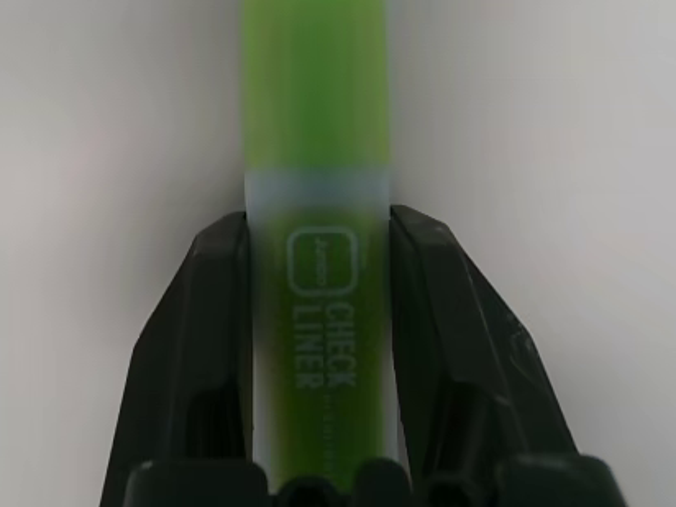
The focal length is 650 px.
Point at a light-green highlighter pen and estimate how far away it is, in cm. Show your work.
Pixel: (315, 209)
Opposite edges: (252, 232), (388, 229)
Size in the image = √((388 - 252)² + (232 - 229)²) = 136 px
Real size ≈ 2.3 cm
Distance = focal length × real size / size in the image = 650 × 2.3 / 136 = 11.0 cm
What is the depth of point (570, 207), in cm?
12.9
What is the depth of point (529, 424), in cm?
7.3
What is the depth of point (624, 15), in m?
0.126
